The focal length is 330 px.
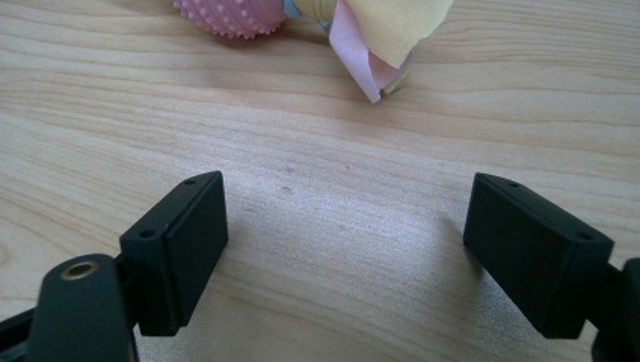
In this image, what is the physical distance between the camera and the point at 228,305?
9.3cm

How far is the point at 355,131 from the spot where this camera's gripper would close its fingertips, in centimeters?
2.6

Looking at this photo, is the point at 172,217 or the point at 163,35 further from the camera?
the point at 163,35

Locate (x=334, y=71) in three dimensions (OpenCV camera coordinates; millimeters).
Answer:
(6, -45, 135)

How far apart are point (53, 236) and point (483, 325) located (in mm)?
132

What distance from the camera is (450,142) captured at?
119mm

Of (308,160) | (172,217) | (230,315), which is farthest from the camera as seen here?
(308,160)

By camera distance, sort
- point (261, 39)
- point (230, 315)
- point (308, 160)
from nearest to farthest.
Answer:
point (230, 315)
point (308, 160)
point (261, 39)

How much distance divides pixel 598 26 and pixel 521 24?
0.114ft

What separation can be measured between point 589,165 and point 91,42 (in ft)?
0.674

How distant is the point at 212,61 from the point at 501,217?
0.122 metres

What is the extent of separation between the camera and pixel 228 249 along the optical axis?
10.1cm

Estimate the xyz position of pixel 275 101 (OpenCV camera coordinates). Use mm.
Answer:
(-17, -31, 127)

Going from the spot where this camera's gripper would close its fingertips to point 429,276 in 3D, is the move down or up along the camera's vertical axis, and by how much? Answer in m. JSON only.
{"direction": "down", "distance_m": 0.022}

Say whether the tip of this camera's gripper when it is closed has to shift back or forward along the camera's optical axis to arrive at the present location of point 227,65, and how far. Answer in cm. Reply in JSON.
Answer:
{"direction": "forward", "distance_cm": 2.4}

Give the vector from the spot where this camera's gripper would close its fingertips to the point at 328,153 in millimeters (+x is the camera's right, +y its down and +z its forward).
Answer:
(-6, -16, 4)

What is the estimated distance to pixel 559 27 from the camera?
0.149m

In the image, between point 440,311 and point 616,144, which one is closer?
point 440,311

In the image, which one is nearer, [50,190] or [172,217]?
[172,217]

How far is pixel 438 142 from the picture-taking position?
0.390ft

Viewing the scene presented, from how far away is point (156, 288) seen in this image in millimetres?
61

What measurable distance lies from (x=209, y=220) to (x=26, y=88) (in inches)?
4.53

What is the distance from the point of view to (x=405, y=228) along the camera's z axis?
104 mm

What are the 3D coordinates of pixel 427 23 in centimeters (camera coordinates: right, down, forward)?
(3.4, -4.9, 10.1)

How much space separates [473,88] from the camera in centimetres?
13.1

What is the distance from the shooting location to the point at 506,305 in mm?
93

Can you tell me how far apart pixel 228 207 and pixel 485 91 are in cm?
10.8
